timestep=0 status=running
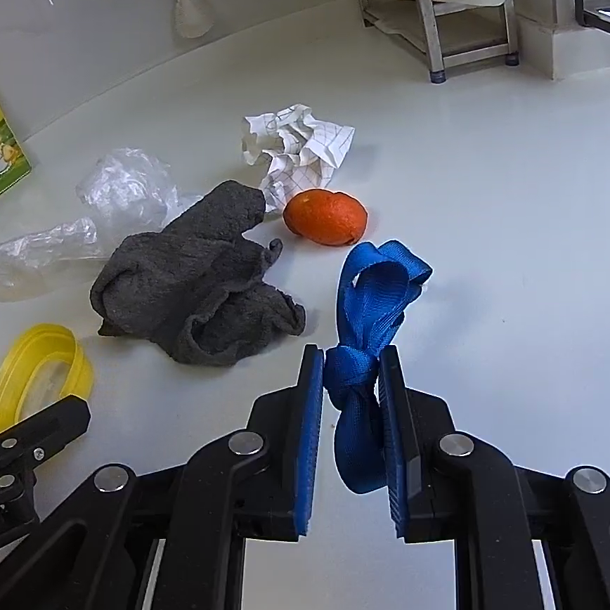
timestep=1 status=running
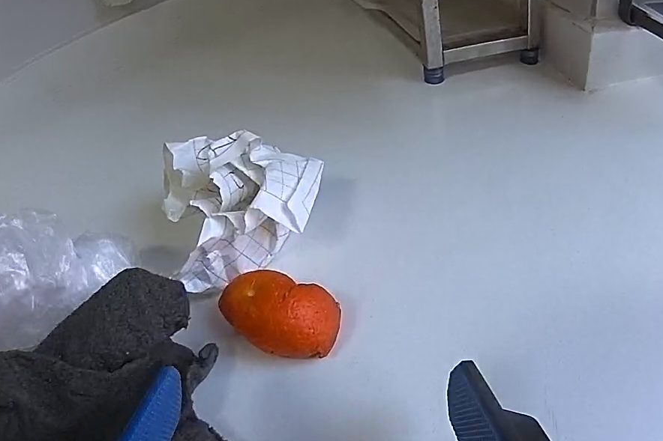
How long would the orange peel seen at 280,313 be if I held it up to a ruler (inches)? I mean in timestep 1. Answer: 1.7 in
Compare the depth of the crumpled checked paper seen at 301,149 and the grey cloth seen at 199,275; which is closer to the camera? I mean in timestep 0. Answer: the grey cloth
